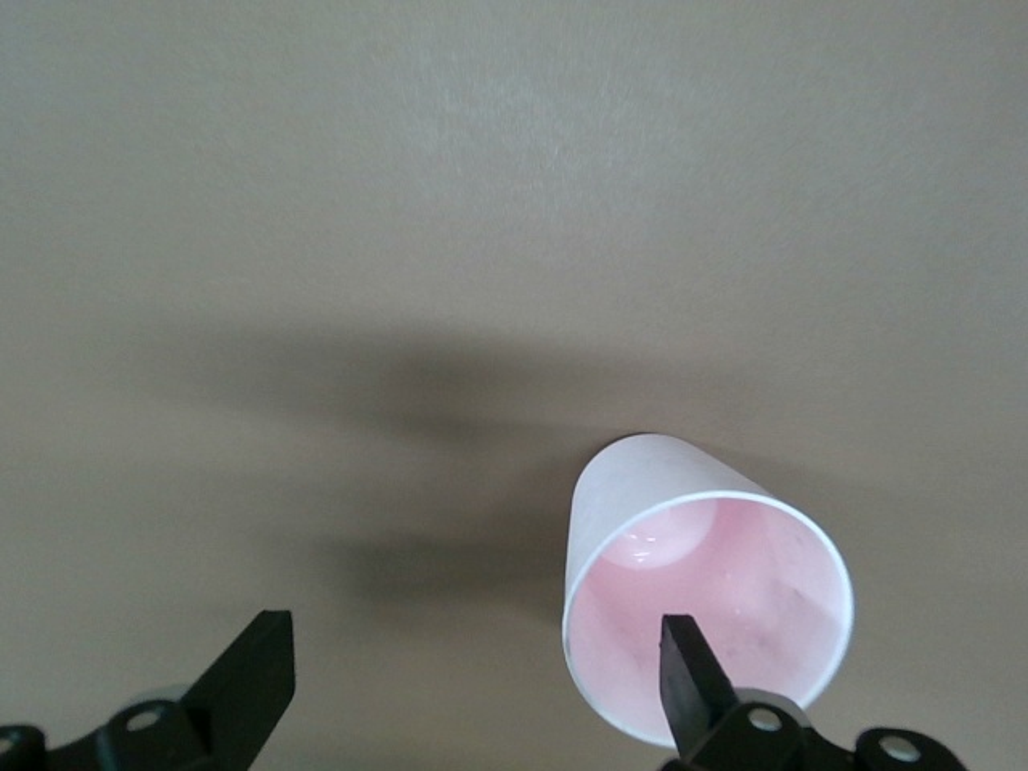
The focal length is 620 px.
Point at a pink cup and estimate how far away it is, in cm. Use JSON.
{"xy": [677, 534], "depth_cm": 24.0}
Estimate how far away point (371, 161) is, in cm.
20.9
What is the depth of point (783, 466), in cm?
23.9
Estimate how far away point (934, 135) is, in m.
0.211
